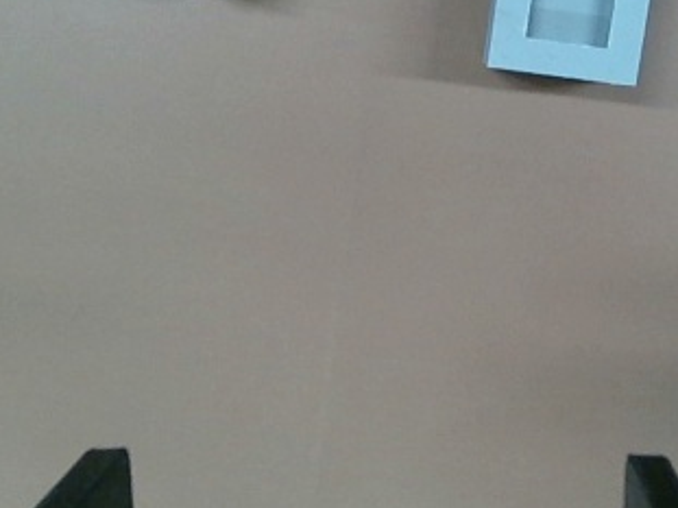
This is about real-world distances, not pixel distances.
**Question:** For the log: distance between point (x=367, y=476) and point (x=42, y=417)? Roughly is fine.
**Answer:** Approx. 24 cm.

**Question:** What's the length of the vector from point (x=408, y=295) to point (x=471, y=269)? Roughly is fine.
**Answer:** Approx. 5 cm.

**Question:** At what distance from the camera does point (x=42, y=417) appear? Roughly is fine.
**Answer:** Approx. 66 cm.

**Question:** What's the distance to point (x=471, y=269) from the camera position? Roughly is fine.
**Answer:** Approx. 60 cm.

**Question:** Please report the distance between the lens and point (x=450, y=334). Roughly is fine.
**Answer:** Approx. 61 cm.

**Question:** Depth of point (x=524, y=234) from the viewer? Roughly is fine.
**Answer:** Approx. 59 cm.

